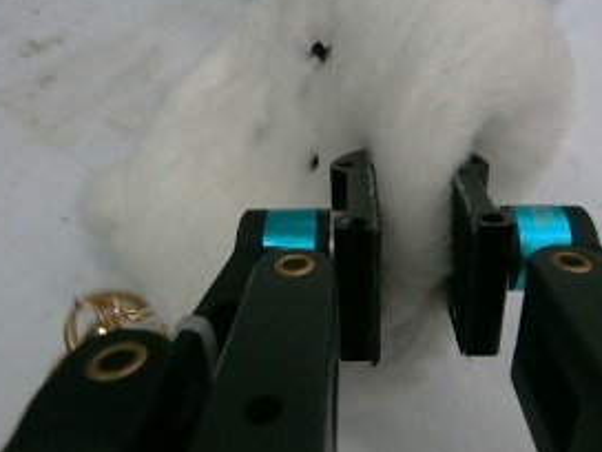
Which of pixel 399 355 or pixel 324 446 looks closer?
pixel 324 446

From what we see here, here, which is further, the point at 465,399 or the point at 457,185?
the point at 465,399

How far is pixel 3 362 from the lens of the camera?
0.530 ft

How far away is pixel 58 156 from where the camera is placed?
0.686 feet

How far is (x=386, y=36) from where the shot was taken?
99 mm

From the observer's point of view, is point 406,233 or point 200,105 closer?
point 406,233

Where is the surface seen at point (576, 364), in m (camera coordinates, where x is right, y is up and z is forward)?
(0.035, -0.018, 0.057)

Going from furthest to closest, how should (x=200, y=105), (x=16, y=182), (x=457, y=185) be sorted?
(x=16, y=182) → (x=200, y=105) → (x=457, y=185)

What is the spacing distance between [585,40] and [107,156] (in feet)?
0.69

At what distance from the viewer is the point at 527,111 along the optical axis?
0.353 ft

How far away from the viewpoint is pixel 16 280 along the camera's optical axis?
0.585 ft

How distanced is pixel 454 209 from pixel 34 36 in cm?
25.5

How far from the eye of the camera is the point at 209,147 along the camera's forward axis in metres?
0.16

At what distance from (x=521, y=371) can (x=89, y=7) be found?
0.28m

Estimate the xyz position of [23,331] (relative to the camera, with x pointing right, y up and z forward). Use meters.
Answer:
(-0.087, -0.033, 0.167)

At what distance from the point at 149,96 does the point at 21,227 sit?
74mm

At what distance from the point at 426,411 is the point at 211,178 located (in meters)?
0.10

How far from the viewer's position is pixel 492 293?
0.275ft

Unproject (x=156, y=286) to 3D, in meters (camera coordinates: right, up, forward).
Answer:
(-0.045, -0.019, 0.160)

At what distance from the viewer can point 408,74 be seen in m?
0.10

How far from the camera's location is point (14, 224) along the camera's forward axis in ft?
0.63

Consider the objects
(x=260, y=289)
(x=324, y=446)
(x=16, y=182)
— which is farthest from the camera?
(x=16, y=182)

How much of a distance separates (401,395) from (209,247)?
72 mm
